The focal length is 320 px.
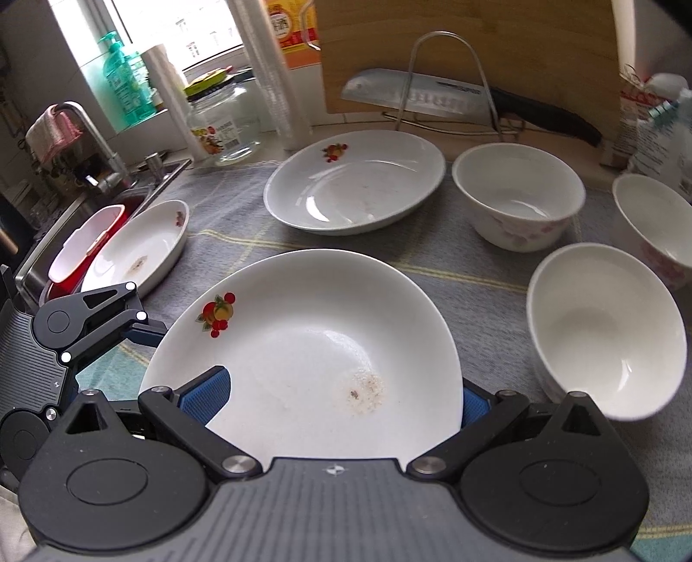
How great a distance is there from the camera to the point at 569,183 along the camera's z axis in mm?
200

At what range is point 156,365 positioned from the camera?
16.5 centimetres

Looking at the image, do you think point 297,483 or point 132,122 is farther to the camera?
point 132,122

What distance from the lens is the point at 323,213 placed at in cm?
31.8

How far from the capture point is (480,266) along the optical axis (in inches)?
9.22

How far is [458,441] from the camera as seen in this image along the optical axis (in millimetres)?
64

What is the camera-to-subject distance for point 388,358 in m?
0.146

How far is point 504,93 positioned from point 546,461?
33.7 centimetres

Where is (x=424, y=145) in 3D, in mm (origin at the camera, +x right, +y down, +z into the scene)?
(95, -160, 305)

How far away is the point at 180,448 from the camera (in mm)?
63

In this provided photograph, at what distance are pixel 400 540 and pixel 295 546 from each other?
0.015 m

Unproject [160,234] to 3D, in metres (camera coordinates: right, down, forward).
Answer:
(-0.240, -0.086, 0.390)

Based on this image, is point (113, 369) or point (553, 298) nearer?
point (553, 298)

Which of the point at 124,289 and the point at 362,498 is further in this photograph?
the point at 124,289

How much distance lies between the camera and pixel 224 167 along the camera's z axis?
0.466m

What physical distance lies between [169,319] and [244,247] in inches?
4.23

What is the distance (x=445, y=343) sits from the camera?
12.2 cm

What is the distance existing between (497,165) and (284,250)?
21.5 centimetres

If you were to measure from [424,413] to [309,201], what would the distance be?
0.275m

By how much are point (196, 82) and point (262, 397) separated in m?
0.471

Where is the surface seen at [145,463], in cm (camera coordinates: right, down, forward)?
(-3.8, 3.3, 5.0)

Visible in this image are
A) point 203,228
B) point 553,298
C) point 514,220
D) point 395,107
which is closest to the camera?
point 553,298

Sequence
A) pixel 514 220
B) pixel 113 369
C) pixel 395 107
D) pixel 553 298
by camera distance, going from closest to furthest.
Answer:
1. pixel 553 298
2. pixel 514 220
3. pixel 113 369
4. pixel 395 107
